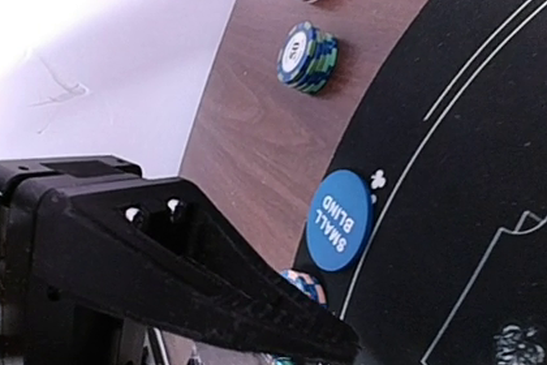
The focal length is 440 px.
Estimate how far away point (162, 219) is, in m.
0.118
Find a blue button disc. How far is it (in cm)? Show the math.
Location: (339, 223)
Opposite edges: (339, 171), (339, 270)
Span in the image = 270 - 171 = 99 px
True span ≈ 4.8 cm
Depth = focal length × true span / span in the image = 440 × 4.8 / 99 = 21.3 cm
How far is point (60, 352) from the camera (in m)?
0.108
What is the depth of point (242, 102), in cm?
35.8
